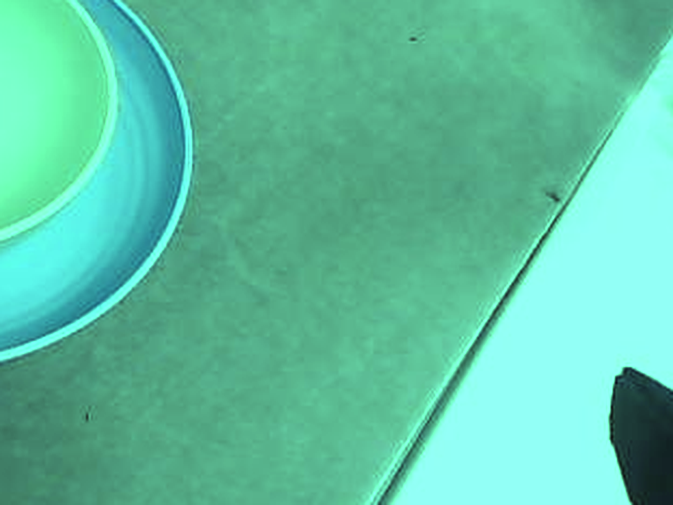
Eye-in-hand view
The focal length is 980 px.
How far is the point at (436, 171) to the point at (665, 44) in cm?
They're about 19.3 cm apart.

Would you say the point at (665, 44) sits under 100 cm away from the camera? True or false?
True

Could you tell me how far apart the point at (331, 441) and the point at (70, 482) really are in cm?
About 10.0 cm, straight-line.

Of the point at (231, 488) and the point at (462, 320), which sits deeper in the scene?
My answer is the point at (462, 320).

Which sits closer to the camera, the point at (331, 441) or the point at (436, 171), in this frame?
Should be the point at (331, 441).

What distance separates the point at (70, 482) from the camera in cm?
The point at (70, 482) sits about 34.5 cm away.

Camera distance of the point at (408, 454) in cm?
Roughly 40.2 cm from the viewpoint.

